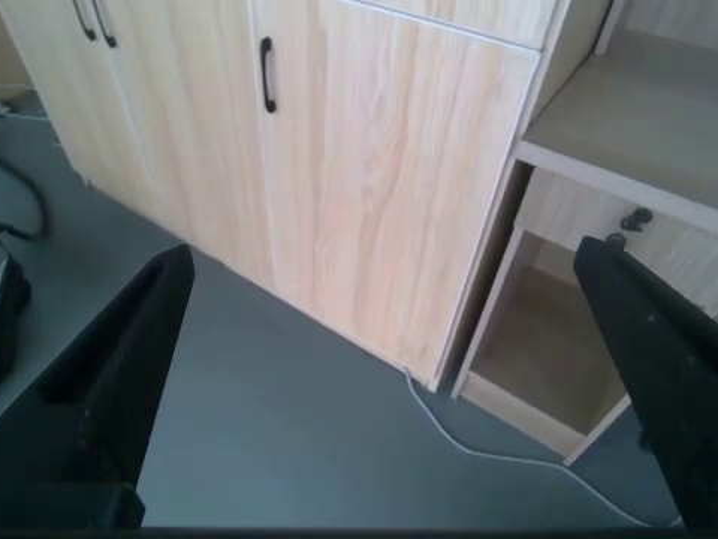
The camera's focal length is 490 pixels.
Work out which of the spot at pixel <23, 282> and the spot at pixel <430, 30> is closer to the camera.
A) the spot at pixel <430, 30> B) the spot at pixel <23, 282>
A
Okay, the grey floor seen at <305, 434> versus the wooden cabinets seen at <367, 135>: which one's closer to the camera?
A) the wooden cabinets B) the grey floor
A
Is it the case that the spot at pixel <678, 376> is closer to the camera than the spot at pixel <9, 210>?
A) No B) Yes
B
